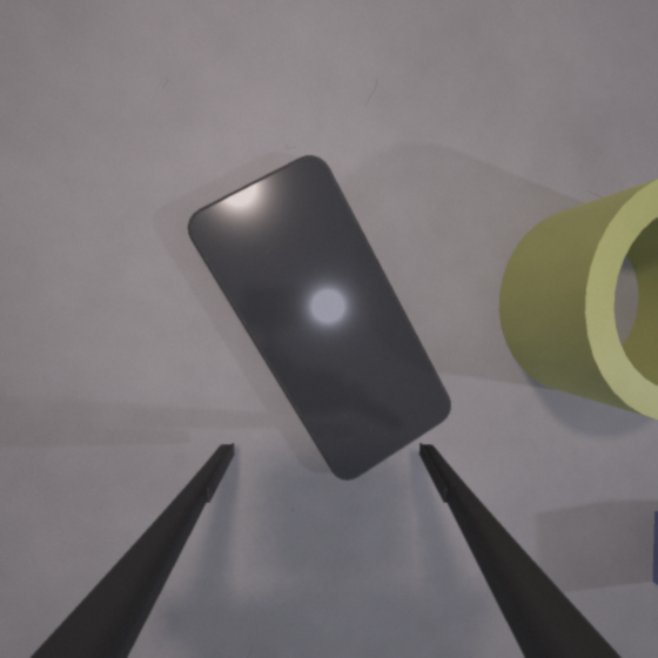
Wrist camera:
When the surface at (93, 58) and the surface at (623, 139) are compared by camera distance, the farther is the surface at (623, 139).
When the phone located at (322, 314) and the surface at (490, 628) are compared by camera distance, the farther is the surface at (490, 628).
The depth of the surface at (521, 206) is 0.167 m.
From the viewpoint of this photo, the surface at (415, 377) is 0.155 m away.
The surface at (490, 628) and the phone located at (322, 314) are 0.204 m apart.
